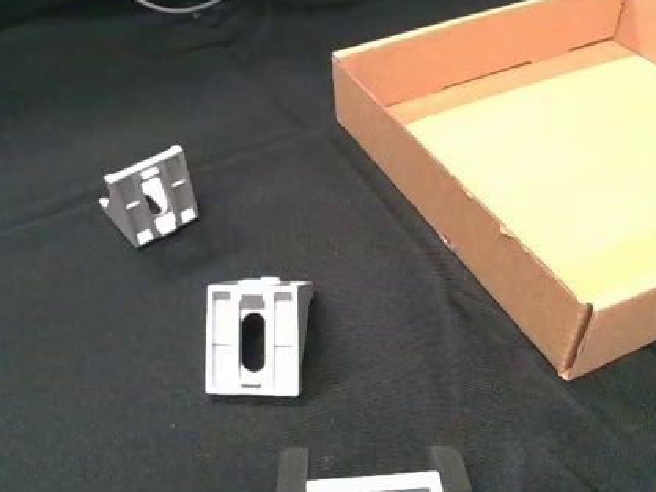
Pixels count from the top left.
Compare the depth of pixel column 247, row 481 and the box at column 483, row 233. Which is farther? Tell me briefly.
That would be the box at column 483, row 233.
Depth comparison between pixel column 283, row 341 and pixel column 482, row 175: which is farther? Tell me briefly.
The more distant is pixel column 482, row 175.
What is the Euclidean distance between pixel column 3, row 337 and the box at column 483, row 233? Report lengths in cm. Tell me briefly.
Somewhere around 19.8 centimetres.
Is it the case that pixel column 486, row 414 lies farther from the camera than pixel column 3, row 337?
No
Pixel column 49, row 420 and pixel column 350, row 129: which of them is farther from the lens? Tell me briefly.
Pixel column 350, row 129 is farther.
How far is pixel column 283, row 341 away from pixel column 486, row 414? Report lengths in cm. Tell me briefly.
About 7.5 centimetres, straight-line.
